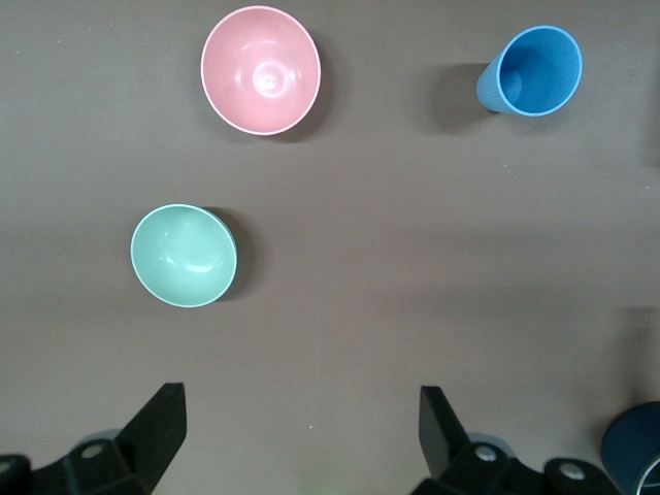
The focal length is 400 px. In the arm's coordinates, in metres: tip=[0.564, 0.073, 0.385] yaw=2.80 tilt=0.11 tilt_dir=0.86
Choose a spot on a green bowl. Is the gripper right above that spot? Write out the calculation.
Green bowl: at (184, 257)
Going straight down, the gripper lands at: (333, 231)
Error right in the picture ≈ -0.204 m
Error up in the picture ≈ -0.033 m
Picture right, in the arm's axes = (cos(yaw), sin(yaw)) = (cos(2.80), sin(2.80)) = (-0.942, 0.335)
Picture up, in the arm's axes = (-sin(yaw), cos(yaw)) = (-0.335, -0.942)
Move = error right × picture right + error up × picture up = -0.204 × (-0.942, 0.335) + (-0.033) × (-0.335, -0.942) = (0.203, -0.037) m
New position = tip + move = (0.564, 0.073) + (0.203, -0.037) = (0.767, 0.036) m
Length of the move = √(0.203² + (-0.037)²) = 0.206 m
Lined up (within 0.02 m)? 0.206 ≥ 0.02, so no
